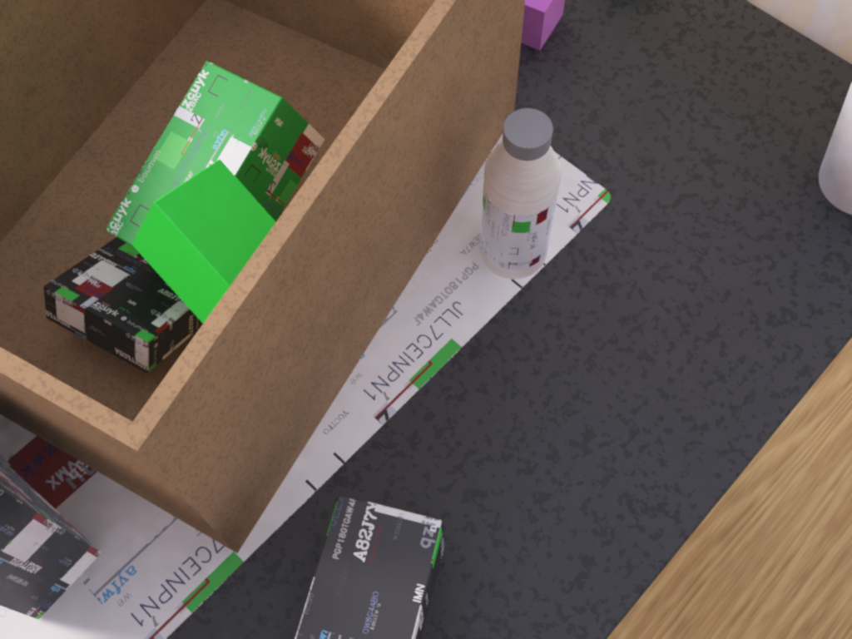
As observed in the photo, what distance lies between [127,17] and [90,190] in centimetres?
13.8

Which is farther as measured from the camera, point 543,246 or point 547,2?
point 547,2

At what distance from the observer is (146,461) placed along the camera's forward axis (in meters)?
0.440

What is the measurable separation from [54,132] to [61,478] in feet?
0.869

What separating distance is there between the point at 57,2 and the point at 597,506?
51.0cm

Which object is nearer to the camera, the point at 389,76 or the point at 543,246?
the point at 389,76

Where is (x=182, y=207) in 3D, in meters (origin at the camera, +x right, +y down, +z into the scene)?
(-0.137, -0.063, 0.535)

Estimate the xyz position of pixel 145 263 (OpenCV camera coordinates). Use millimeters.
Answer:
(-200, -40, 677)

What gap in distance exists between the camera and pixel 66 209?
28.95 inches

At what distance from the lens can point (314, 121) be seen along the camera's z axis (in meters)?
0.766

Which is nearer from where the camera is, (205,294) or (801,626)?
(205,294)

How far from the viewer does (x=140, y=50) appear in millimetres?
773

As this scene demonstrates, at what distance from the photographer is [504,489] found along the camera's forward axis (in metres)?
0.637

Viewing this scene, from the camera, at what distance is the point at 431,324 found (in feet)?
2.260

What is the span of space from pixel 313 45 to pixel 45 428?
0.398 meters

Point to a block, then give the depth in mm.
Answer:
[203,236], 534 mm

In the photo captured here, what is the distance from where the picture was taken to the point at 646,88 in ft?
2.550

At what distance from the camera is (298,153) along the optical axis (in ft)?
2.120
